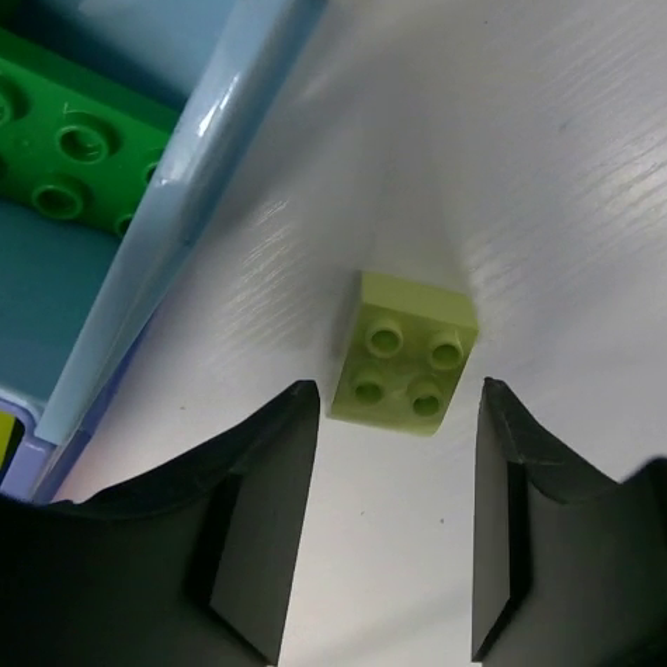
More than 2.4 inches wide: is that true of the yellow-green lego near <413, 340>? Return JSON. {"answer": false}
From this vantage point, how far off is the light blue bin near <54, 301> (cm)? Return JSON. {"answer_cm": 10.3}
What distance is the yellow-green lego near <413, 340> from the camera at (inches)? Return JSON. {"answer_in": 5.8}
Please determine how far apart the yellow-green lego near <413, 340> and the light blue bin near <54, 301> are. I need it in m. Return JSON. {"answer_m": 0.082}
